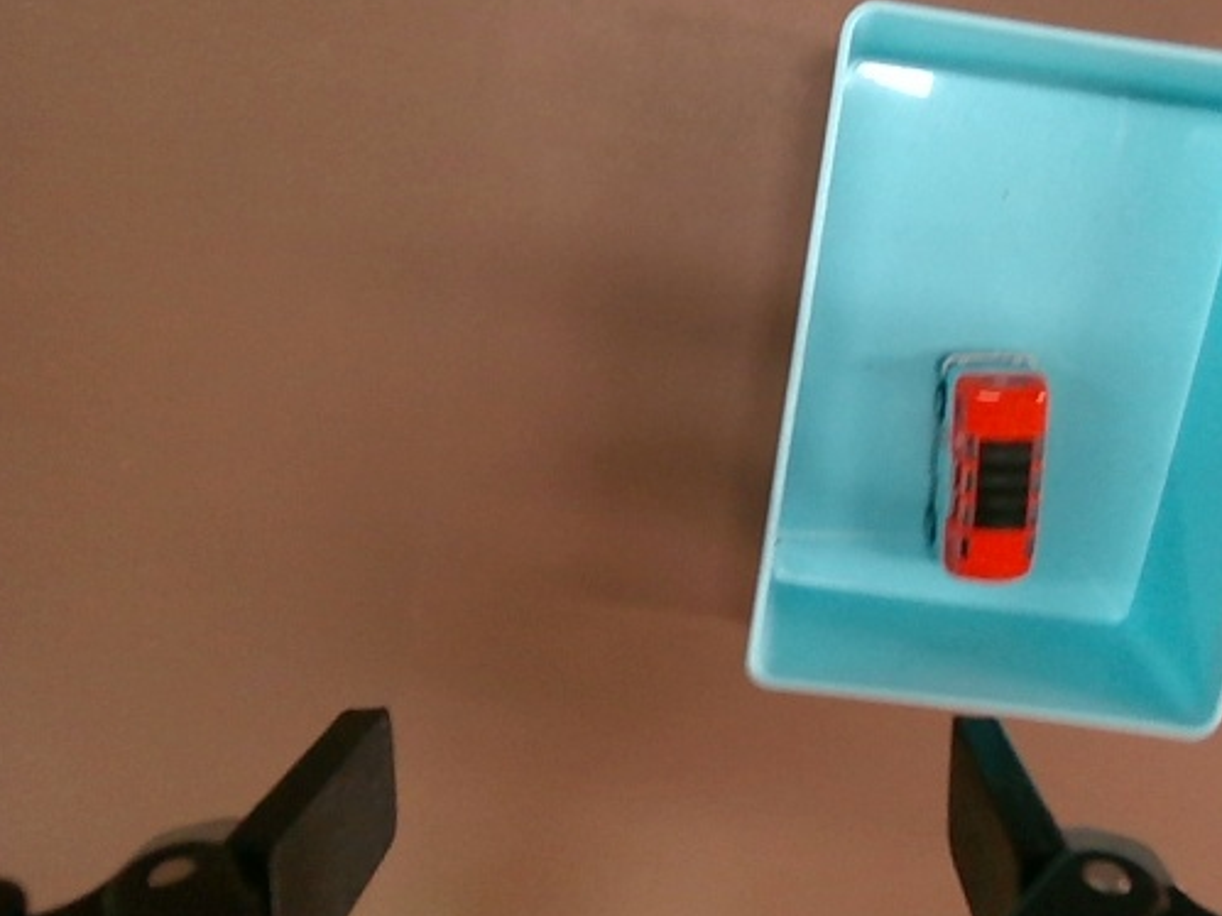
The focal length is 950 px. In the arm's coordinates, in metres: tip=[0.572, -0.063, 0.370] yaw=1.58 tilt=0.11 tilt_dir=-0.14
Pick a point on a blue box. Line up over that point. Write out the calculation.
Blue box: pixel (1137, 214)
Spot straight below the gripper: (727, 353)
Error right in the picture ≈ 0.221 m
Error up in the picture ≈ 0.073 m
Picture right, in the arm's axes = (cos(yaw), sin(yaw)) = (cos(1.58), sin(1.58)) = (-0.009, 1.000)
Picture up, in the arm's axes = (-sin(yaw), cos(yaw)) = (-1.000, -0.009)
Move = error right · picture right + error up · picture up = 0.221 · (-0.009, 1.000) + 0.073 · (-1.000, -0.009) = (-0.075, 0.220) m
Target = tip + move = (0.572, -0.063) + (-0.075, 0.220) = (0.497, 0.157) m
Length of the move = √((-0.075)² + 0.220²) = 0.232 m
Lined up before moving (within 0.02 m)? 0.232 ≥ 0.02, so no
